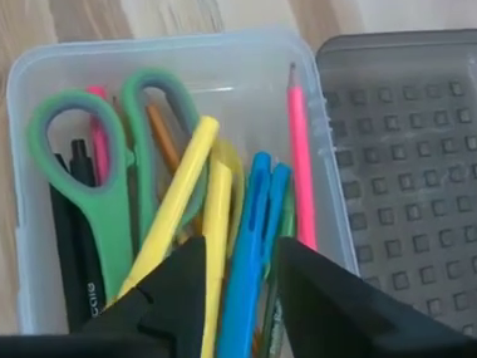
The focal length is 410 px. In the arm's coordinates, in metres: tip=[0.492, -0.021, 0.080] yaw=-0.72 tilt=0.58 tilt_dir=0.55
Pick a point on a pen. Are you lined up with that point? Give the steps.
Pen: pixel (267, 184)
Where the gripper would land: (190, 256)
Offset right in the picture: about 0.031 m
Offset up in the picture: about 0.033 m
Picture right, in the arm's axes = (cos(yaw), sin(yaw)) = (cos(-0.72), sin(-0.72)) = (0.752, -0.659)
Picture up, in the arm's axes = (-sin(yaw), cos(yaw)) = (0.659, 0.752)
Move = offset right * picture right + offset up * picture up = 0.031 * (0.752, -0.659) + 0.033 * (0.659, 0.752) = (0.045, 0.004) m
New position = tip + move = (0.492, -0.021) + (0.045, 0.004) = (0.537, -0.017) m
Distance to move = sqrt(0.045^2 + 0.004^2) = 0.045 m
Lined up (within 0.02 m)? 0.045 >= 0.02, so no
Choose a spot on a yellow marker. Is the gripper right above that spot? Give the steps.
Yellow marker: pixel (158, 238)
Where the gripper would land: (190, 256)
Offset right in the picture: about -0.017 m
Offset up in the picture: about 0.008 m
Picture right, in the arm's axes = (cos(yaw), sin(yaw)) = (cos(-0.72), sin(-0.72)) = (0.752, -0.659)
Picture up, in the arm's axes = (-sin(yaw), cos(yaw)) = (0.659, 0.752)
Move = offset right * picture right + offset up * picture up = -0.017 * (0.752, -0.659) + 0.008 * (0.659, 0.752) = (-0.008, 0.017) m
New position = tip + move = (0.492, -0.021) + (-0.008, 0.017) = (0.484, -0.004) m
Distance to move = sqrt((-0.008)^2 + 0.017^2) = 0.019 m
Lined up (within 0.02 m)? 0.019 < 0.02, so yes
